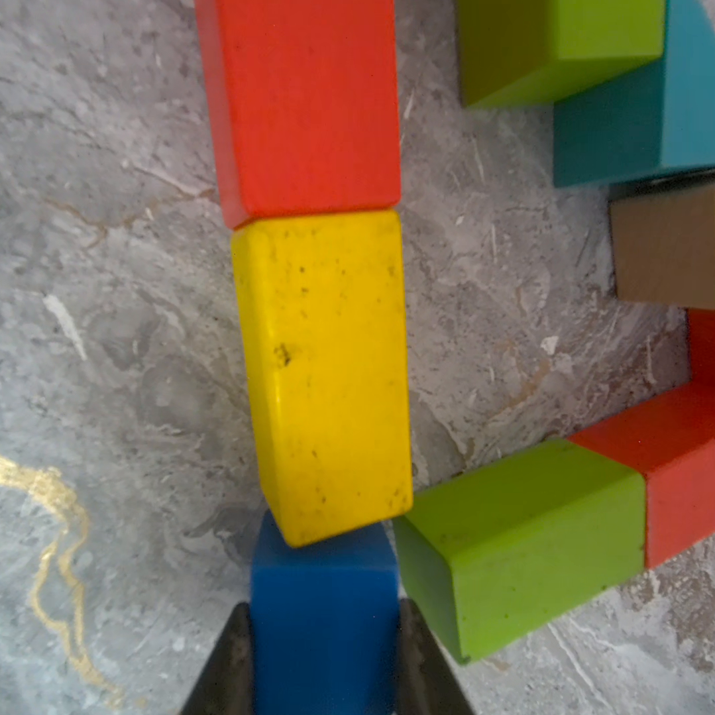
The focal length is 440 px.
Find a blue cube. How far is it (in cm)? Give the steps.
Pixel: (324, 588)
Endpoints: (250, 616), (397, 616)
Apparent span = 397 - 250 = 147 px
Physical span ≈ 2.9 cm
Distance = focal length · physical span / apparent span = 440 · 2.9 / 147 = 8.7 cm
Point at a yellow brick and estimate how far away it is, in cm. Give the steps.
Pixel: (315, 268)
Endpoints: (314, 216), (339, 533)
Apparent span = √((339 - 314)² + (533 - 216)²) = 318 px
Physical span ≈ 5.8 cm
Distance = focal length · physical span / apparent span = 440 · 5.8 / 318 = 8.0 cm
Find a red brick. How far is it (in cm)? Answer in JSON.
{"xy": [704, 439], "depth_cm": 12.8}
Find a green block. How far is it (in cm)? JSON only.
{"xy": [523, 536], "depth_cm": 11.0}
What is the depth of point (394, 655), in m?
0.09
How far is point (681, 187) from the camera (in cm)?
12.0
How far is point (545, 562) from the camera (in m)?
0.11
